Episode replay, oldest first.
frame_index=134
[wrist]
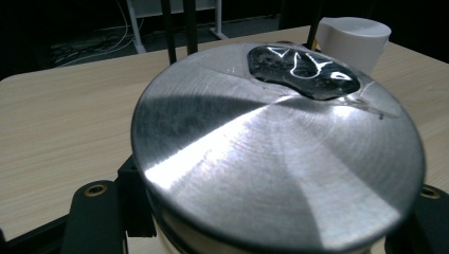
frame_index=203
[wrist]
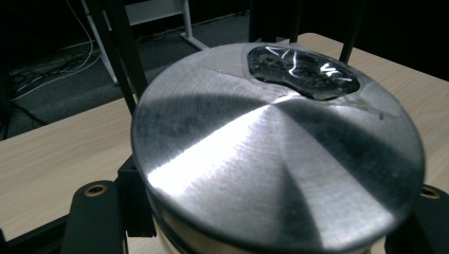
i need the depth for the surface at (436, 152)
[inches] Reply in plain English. Looks like 13.0 inches.
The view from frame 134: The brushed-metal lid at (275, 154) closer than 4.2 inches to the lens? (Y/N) Y.
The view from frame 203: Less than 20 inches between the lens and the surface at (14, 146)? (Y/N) Y.
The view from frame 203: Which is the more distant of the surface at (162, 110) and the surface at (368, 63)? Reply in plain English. The surface at (368, 63) is further.
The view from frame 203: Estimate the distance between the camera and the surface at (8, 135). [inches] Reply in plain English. It's about 50.3 inches away.
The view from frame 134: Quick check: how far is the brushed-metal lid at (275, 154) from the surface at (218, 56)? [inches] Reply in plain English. It comes to 1.9 inches.
